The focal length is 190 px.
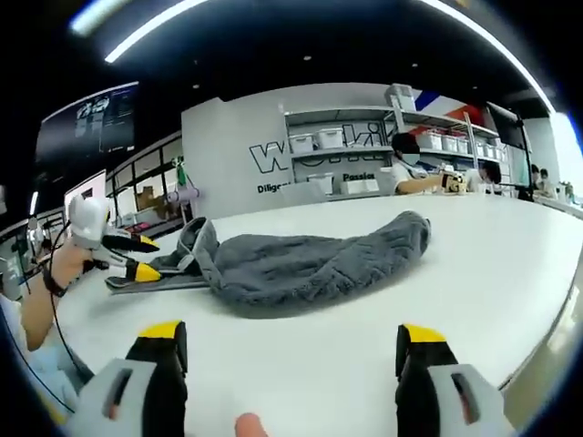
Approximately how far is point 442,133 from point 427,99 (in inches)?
28.79

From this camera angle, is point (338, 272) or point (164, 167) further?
point (164, 167)

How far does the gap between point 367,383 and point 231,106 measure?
11.006 ft

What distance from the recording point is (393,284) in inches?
8.27

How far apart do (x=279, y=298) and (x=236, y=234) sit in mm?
508

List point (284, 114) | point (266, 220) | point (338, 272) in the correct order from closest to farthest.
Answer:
point (338, 272) < point (266, 220) < point (284, 114)

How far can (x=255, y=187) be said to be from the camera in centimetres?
280.4

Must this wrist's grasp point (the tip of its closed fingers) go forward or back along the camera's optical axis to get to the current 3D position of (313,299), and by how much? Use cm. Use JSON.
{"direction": "forward", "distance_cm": 6.5}

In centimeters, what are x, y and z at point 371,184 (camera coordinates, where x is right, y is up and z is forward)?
(97.0, 61.1, 217.4)

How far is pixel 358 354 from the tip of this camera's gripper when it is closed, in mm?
58

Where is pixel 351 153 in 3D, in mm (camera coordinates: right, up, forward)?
(870, 1196, 2579)

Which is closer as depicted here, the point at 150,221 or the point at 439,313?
the point at 439,313

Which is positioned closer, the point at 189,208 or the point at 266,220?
the point at 266,220

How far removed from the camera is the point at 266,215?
102.3 cm

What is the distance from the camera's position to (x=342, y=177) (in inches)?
106.61

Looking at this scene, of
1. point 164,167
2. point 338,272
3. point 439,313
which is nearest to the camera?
point 439,313

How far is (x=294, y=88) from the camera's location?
240.0cm

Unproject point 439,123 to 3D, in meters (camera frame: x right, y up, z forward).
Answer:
(2.453, 1.849, 2.085)

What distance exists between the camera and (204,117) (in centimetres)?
246.4

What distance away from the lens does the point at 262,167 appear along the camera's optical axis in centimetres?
273.3

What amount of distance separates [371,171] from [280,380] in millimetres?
3006

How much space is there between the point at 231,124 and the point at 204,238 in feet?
9.654

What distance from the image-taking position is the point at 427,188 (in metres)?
1.049

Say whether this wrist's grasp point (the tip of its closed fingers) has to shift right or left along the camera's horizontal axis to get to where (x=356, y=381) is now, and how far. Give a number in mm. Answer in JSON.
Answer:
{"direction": "right", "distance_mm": 33}

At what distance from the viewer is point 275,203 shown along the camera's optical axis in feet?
9.406

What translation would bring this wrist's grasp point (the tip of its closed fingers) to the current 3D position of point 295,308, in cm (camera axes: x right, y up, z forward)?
(-0.8, -2.7, 7.5)

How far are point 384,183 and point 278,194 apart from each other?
5.552 ft
